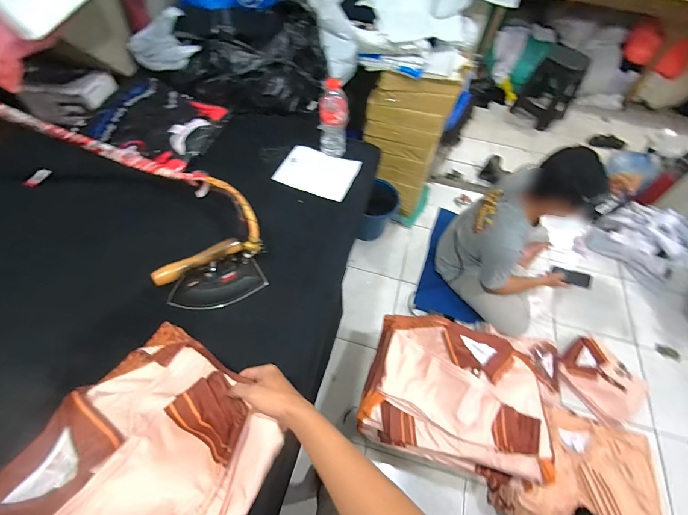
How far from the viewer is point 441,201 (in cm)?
201.5

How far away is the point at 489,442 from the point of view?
90.7 centimetres

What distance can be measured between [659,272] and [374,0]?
5.935 ft

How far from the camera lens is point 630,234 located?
172.6 cm

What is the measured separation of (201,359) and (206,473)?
185 millimetres

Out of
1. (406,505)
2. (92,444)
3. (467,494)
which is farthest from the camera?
(467,494)

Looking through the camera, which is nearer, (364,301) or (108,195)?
(108,195)

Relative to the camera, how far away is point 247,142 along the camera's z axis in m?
1.09

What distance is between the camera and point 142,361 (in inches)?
25.70

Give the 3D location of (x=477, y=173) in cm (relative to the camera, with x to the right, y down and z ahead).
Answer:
(88.8, -55.9, 226.6)

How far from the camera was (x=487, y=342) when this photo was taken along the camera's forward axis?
1.00 m

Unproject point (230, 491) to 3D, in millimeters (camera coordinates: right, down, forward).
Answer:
(-175, 363, 526)

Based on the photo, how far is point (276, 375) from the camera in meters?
0.54

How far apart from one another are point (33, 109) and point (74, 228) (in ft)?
1.18

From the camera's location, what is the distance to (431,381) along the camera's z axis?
3.186 feet

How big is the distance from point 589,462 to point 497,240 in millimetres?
856

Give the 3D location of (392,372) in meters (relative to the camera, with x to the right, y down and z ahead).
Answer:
(0.141, 0.335, 0.989)

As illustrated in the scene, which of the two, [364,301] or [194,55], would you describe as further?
[364,301]

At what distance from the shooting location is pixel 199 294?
0.74 metres

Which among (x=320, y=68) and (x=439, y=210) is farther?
(x=439, y=210)

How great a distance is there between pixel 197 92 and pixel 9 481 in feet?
3.21

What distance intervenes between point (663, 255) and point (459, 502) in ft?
4.88

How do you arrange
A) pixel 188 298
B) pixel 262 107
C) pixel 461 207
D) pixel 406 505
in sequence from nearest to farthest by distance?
pixel 406 505 < pixel 188 298 < pixel 262 107 < pixel 461 207
